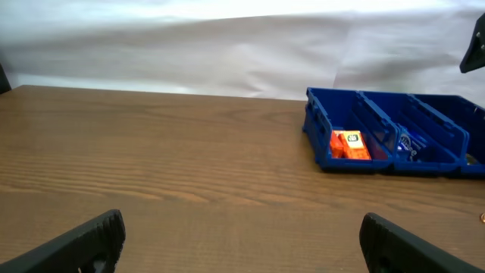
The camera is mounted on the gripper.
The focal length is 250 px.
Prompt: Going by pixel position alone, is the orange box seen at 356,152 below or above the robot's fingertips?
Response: above

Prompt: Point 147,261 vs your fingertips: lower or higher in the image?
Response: lower

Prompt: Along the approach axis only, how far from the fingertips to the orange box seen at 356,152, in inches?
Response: about 11 inches

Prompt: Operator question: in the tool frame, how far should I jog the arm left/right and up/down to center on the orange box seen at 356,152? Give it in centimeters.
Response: right by 17 centimeters; down by 12 centimeters

